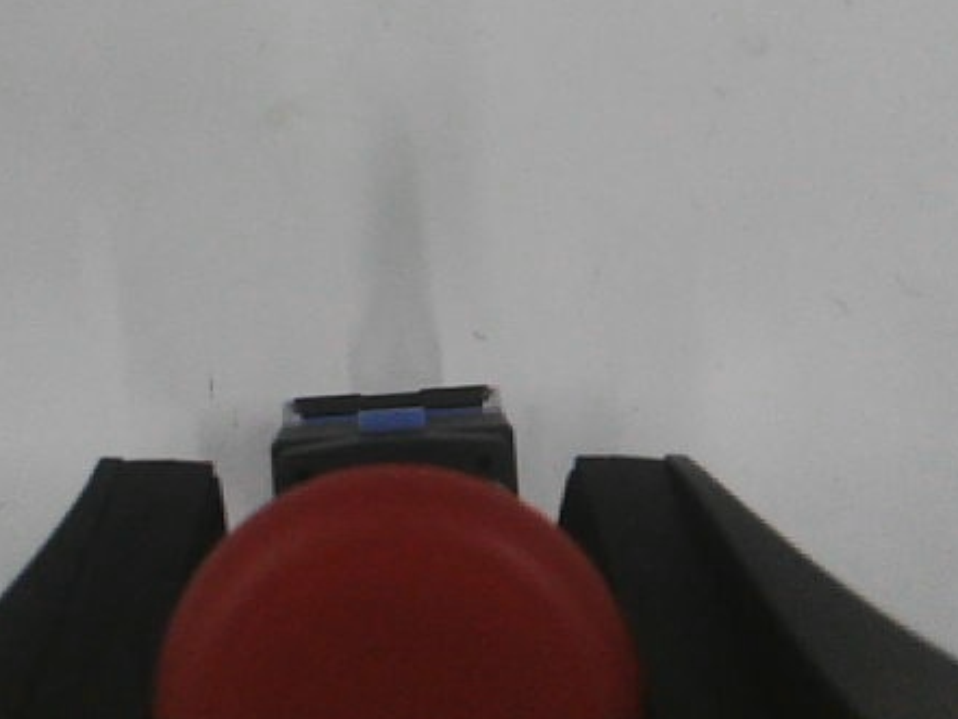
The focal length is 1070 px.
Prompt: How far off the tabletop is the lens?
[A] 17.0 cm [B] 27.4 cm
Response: A

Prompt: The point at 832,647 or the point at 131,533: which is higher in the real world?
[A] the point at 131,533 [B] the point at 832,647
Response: B

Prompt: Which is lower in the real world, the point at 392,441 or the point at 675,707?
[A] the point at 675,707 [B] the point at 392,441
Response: B

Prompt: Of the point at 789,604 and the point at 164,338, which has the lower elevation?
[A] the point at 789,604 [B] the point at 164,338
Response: B

